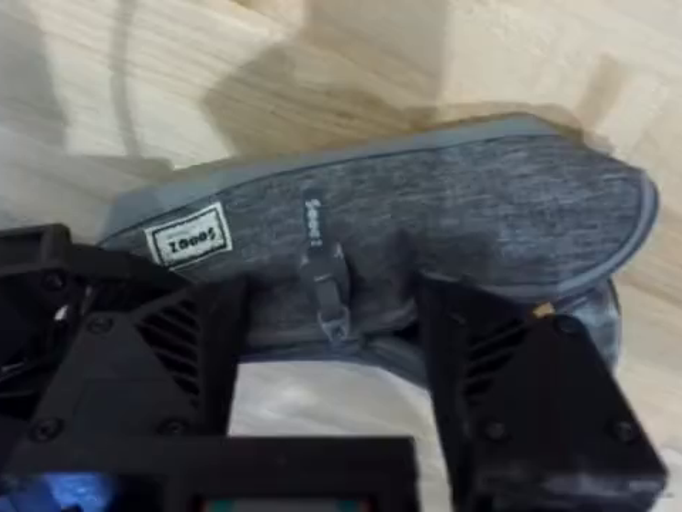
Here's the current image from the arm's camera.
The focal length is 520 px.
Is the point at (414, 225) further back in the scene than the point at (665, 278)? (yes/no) no
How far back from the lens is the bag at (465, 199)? 199 mm
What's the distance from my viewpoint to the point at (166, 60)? 221 mm
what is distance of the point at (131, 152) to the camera 241 mm
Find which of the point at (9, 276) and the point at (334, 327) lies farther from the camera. the point at (334, 327)
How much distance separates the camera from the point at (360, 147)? 214 mm
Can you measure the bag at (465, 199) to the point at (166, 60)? 139 mm
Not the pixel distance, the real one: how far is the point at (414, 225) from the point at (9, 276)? 137 mm
